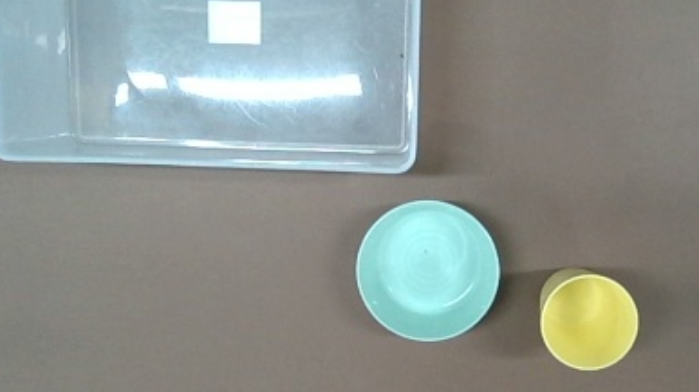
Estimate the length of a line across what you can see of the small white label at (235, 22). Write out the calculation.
Physical size ≈ 4.5 cm
Opposite edges: (208, 22), (260, 22)
Size in the image = 260 - 208 = 52 px
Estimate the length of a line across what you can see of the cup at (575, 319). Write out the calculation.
Physical size ≈ 7.7 cm
Opposite edges: (540, 319), (638, 319)
Size in the image = 638 - 540 = 98 px
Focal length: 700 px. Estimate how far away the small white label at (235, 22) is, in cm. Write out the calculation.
Depth = focal length × physical size / size in the image = 700 × 4.5 / 52 = 60.6 cm
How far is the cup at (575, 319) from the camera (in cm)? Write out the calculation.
Depth = focal length × physical size / size in the image = 700 × 7.7 / 98 = 55.0 cm
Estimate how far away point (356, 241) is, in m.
0.627
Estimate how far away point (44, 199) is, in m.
0.624
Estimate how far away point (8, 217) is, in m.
0.627
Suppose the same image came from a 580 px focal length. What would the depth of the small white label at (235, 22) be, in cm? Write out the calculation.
Depth = focal length × physical size / size in the image = 580 × 4.5 / 52 = 50.2 cm
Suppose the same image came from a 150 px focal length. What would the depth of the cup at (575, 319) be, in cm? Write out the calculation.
Depth = focal length × physical size / size in the image = 150 × 7.7 / 98 = 11.8 cm
